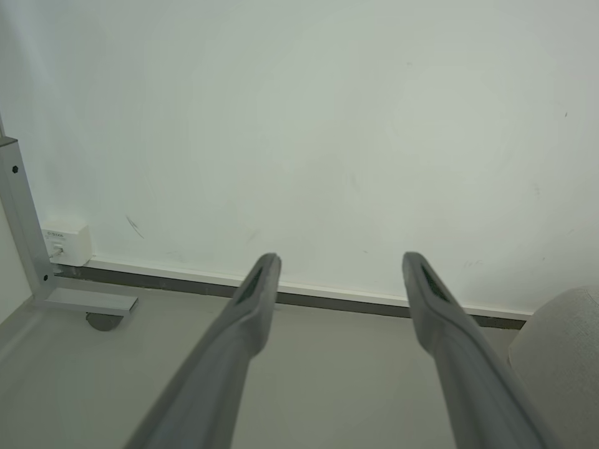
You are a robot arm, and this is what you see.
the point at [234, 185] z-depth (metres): 0.68
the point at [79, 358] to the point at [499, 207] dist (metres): 0.95
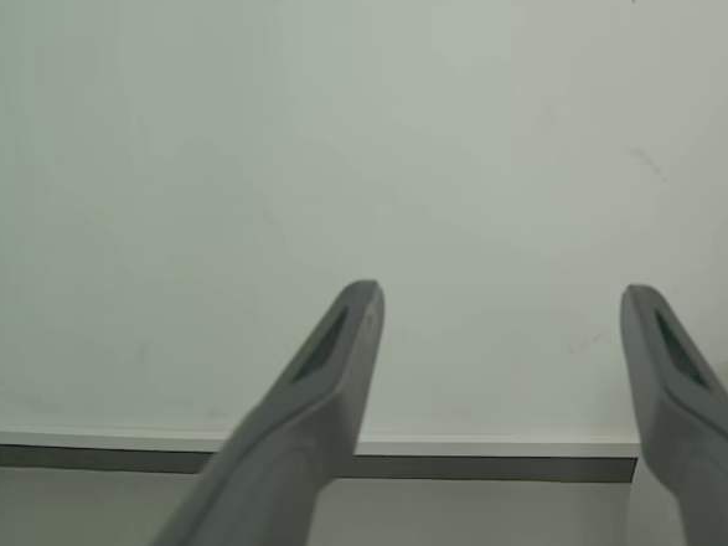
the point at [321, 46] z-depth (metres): 0.64
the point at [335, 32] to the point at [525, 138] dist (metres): 0.22
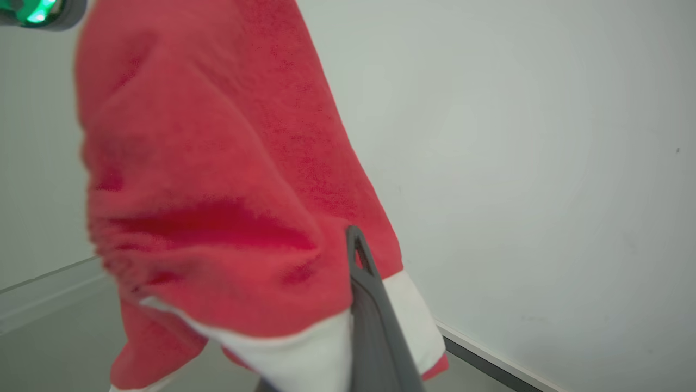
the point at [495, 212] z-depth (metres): 0.55
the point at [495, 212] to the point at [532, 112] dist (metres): 0.20
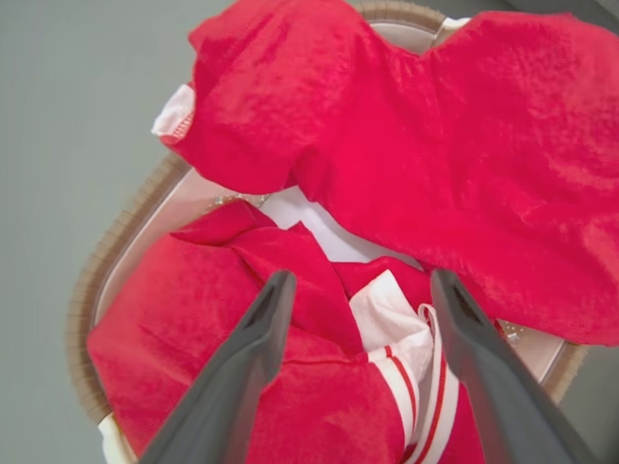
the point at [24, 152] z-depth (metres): 0.37
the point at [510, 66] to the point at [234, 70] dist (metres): 0.15
